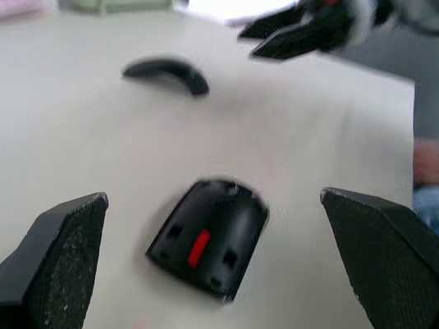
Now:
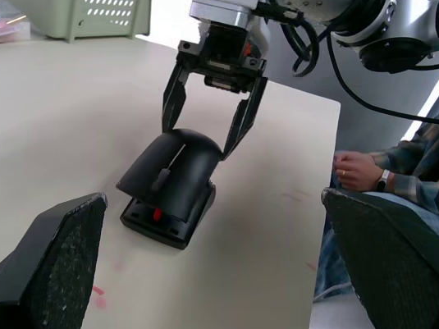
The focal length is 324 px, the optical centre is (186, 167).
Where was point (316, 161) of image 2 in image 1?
[388, 166]
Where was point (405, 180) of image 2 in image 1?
out of view
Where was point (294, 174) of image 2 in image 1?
[362, 185]
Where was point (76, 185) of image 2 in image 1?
hidden
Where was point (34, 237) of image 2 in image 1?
on the gripper
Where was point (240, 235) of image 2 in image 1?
[298, 281]
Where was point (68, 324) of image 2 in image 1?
on the gripper
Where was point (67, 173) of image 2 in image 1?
[86, 188]
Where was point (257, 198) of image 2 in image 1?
[318, 222]
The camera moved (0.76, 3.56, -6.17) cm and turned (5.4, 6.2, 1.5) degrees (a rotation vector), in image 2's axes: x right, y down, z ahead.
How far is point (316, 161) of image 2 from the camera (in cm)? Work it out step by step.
Match in image 1: (388, 166)
Lens distortion: small
With the camera's turn undone = (388, 166) rotated by (-5.4, -6.2, -1.5) degrees = (343, 191)
Disparity in y = 191 - 161 = 30 px
Pixels from centre = 191 - 167 = 24 px
Depth = (focal length * move down - pixels from centre * move ahead) / disparity = (324 * 3.56 - 24 * (-6.17)) / 30 = (1153.44 - (-148.08)) / 30 = 1301.52 / 30 = 43.4 cm
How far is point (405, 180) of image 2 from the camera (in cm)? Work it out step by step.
Match in image 1: out of view, so can't triangulate
Depth ~ 90.7 cm
